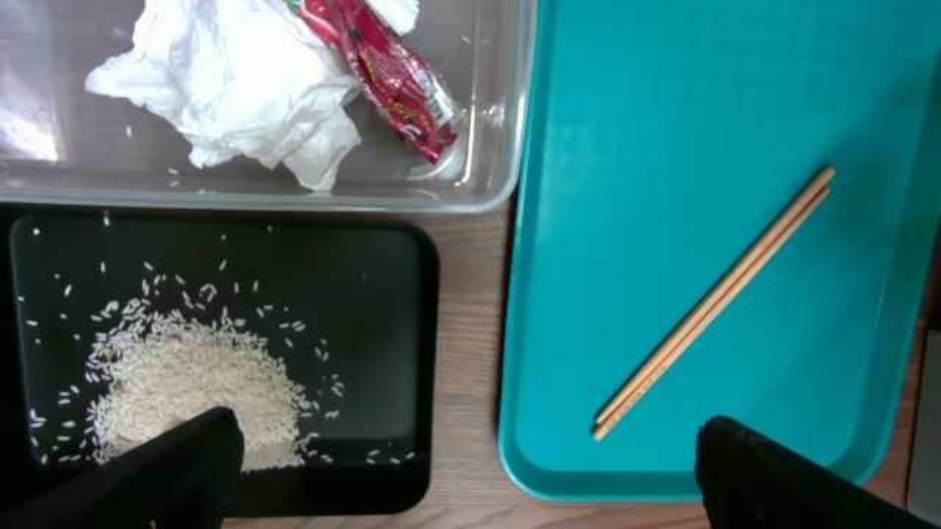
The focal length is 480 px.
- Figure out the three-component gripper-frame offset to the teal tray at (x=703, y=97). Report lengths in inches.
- Right by 6.1in, up by 1.3in, forward by 10.4in
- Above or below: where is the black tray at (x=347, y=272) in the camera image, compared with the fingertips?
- Above
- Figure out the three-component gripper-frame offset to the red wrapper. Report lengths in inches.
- Left by 1.5in, up by 1.8in, forward by 8.4in
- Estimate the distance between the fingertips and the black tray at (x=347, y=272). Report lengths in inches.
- 9.2in
